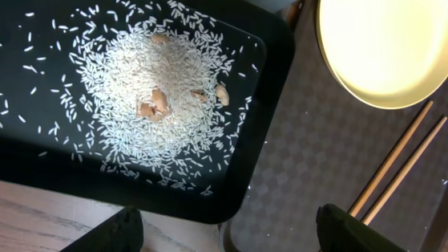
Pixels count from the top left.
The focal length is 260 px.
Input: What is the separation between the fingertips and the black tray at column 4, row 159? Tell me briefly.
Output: Approximately 8.4 inches.
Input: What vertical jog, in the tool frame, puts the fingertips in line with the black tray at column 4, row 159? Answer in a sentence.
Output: In the gripper frame, the vertical correction needed to align with the black tray at column 4, row 159 is 1.7 inches down.
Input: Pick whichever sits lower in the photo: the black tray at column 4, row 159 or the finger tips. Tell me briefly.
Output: In the photo, the finger tips appear lower than the black tray at column 4, row 159.
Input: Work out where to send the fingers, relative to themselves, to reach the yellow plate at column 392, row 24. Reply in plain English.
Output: About 7.2 inches to the right, 1.9 inches up and 9.3 inches forward.
